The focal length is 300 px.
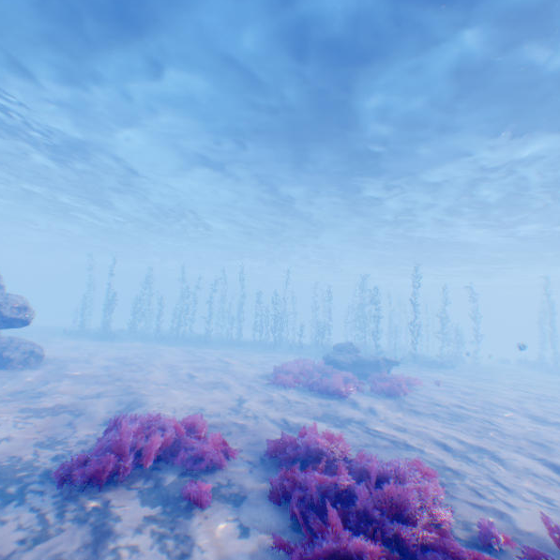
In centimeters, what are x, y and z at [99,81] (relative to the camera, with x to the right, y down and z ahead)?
(-810, -892, 1332)

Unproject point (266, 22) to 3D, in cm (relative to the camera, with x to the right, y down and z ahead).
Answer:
(-46, -878, 1029)

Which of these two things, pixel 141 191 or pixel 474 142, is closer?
pixel 474 142

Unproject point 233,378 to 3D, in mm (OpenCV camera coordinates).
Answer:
(-2105, 4385, 13281)

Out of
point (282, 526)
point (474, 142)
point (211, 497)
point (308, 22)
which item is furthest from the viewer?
point (474, 142)

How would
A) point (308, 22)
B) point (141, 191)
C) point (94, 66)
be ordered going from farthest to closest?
point (141, 191) → point (94, 66) → point (308, 22)

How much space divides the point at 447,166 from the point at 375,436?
17210mm

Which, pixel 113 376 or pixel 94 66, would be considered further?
pixel 94 66

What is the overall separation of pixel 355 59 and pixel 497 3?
4.35 meters

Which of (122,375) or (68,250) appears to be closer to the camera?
(122,375)

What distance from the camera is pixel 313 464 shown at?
5.18m

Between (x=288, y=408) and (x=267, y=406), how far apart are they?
2.12ft

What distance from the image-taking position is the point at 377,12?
32.0ft

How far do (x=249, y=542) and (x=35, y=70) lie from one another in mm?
18632

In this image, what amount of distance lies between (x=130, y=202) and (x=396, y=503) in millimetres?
30447

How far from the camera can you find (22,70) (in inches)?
511

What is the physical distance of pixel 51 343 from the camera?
65.3 feet

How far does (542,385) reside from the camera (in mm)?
18573

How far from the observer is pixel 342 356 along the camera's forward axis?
17.1 m

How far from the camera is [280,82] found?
503 inches

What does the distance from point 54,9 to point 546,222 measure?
114ft

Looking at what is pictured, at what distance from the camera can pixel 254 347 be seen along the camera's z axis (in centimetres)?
2876

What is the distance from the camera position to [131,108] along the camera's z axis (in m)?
15.0
